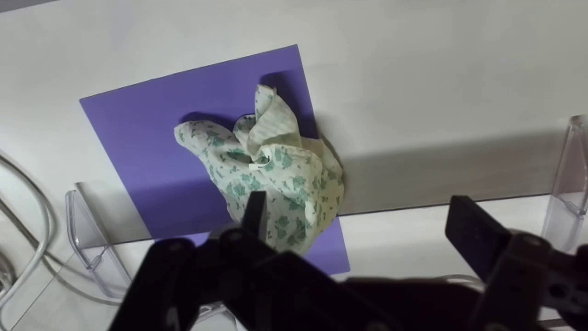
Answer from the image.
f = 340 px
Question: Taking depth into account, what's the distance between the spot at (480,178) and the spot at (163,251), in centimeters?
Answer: Around 41.8 cm

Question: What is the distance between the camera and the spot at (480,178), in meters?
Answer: Around 0.422 m

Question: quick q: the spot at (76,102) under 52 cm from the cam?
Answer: Yes

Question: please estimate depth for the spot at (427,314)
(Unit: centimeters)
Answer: Around 8.4 cm

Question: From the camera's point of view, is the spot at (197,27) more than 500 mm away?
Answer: No

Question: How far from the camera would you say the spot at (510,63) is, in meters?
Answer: Around 0.359 m

